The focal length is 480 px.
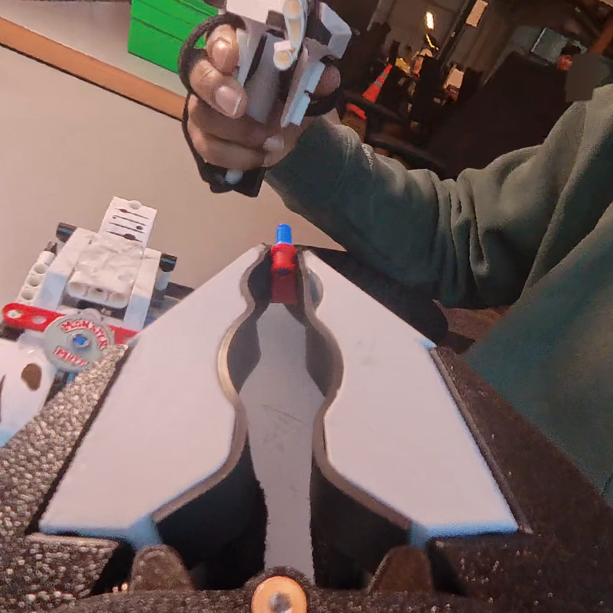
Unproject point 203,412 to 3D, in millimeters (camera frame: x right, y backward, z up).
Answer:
(-18, -81, -18)

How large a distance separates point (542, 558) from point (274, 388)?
25.9cm

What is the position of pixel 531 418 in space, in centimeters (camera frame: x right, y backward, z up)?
(14.1, -30.4, -7.0)

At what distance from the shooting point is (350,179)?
0.42 m

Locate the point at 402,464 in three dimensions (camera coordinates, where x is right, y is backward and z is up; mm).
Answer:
(14, -73, -24)

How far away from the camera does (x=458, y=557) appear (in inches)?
2.43

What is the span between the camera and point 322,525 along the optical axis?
7.8 centimetres

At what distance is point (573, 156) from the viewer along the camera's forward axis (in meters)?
0.39

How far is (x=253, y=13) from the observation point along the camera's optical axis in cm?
21.2

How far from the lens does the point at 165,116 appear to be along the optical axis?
2.233 ft

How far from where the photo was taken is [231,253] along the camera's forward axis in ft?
1.43

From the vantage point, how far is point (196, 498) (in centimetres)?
6.7

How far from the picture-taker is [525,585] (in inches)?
2.32
